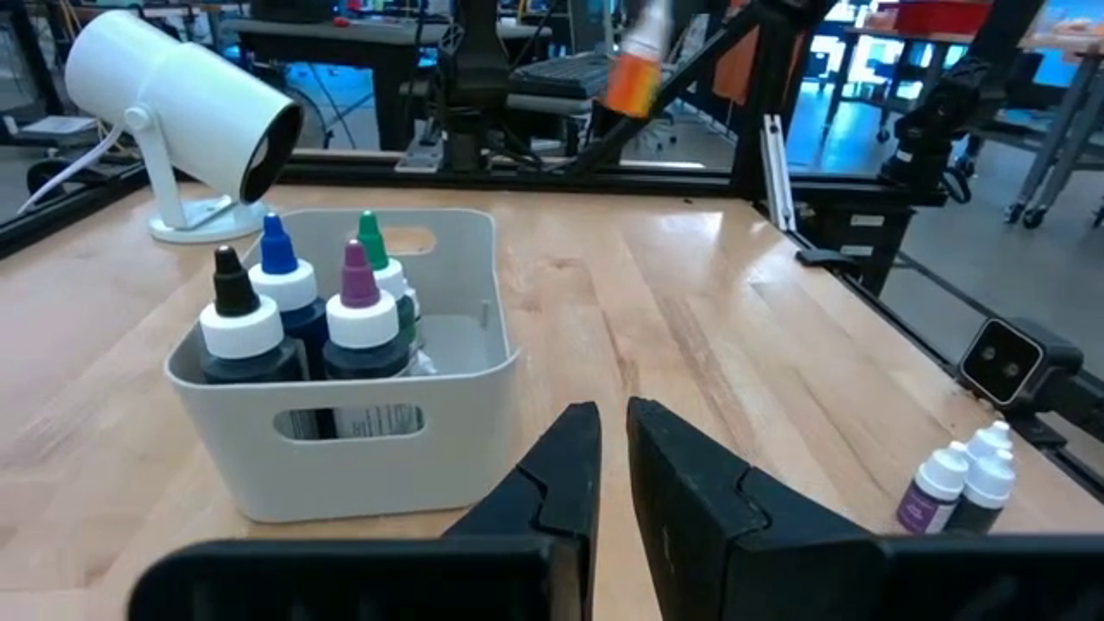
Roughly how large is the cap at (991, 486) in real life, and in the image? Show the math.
Physical span ≈ 2.3 cm
Opposite edges: (991, 456), (991, 508)
Span in the image = 508 - 456 = 52 px
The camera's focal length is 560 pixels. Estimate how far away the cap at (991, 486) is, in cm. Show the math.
Distance = focal length · physical span / span in the image = 560 · 2.3 / 52 = 24.8 cm
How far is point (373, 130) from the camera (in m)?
1.177
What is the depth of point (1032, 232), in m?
3.128
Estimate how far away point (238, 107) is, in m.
0.484
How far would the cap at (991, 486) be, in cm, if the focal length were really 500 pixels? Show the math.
Distance = focal length · physical span / span in the image = 500 · 2.3 / 52 = 22.1 cm
